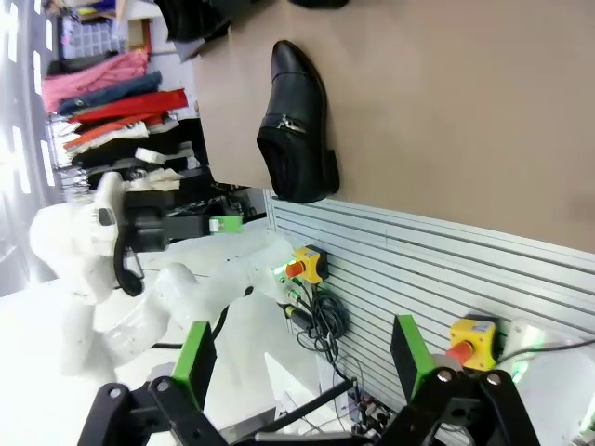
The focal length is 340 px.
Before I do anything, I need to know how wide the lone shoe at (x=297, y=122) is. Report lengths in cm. Best guess: 10.5 centimeters.
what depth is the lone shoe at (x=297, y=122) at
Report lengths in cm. Looks like 47.8 centimeters.
